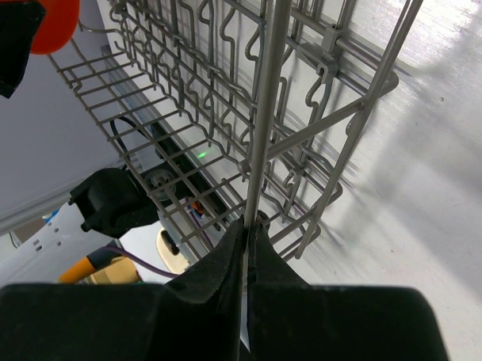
The rack located at (214,99) sits 184 millimetres from the gripper's fingertips.
